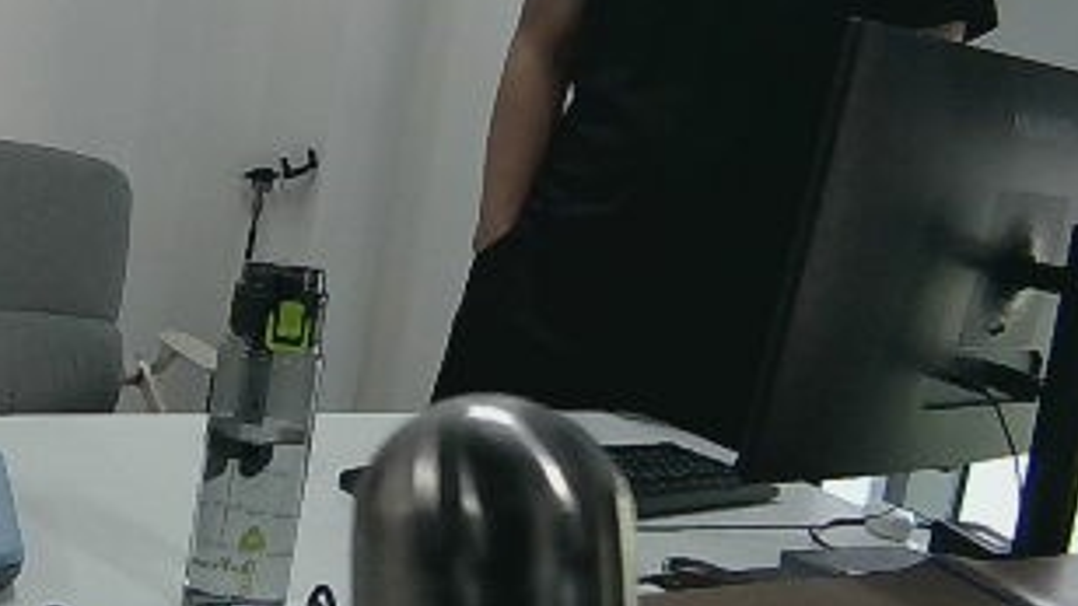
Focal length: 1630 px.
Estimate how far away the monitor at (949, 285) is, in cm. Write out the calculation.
Real size ≈ 31.6 cm
Opposite edges: (905, 470), (1006, 55)
Apparent size = √((1006 − 905)² + (470 − 55)²) = 427 px
Distance = focal length × real size / apparent size = 1630 × 31.6 / 427 = 120.6 cm
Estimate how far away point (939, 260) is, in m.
1.19
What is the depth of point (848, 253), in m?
1.11
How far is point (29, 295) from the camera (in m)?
2.39
